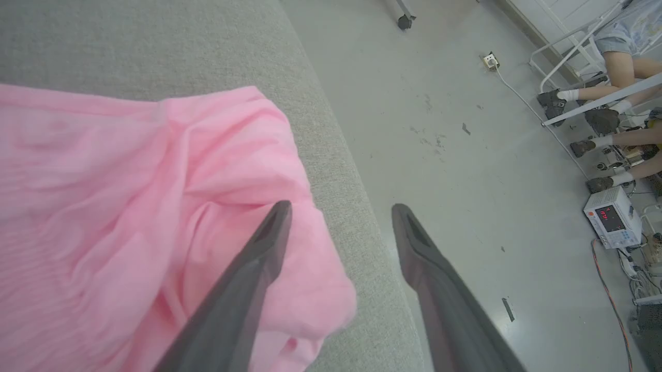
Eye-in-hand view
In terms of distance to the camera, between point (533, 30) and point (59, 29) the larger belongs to point (533, 30).
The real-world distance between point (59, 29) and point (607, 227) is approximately 1.826 metres.
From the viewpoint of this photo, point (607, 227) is 1.150 metres away.
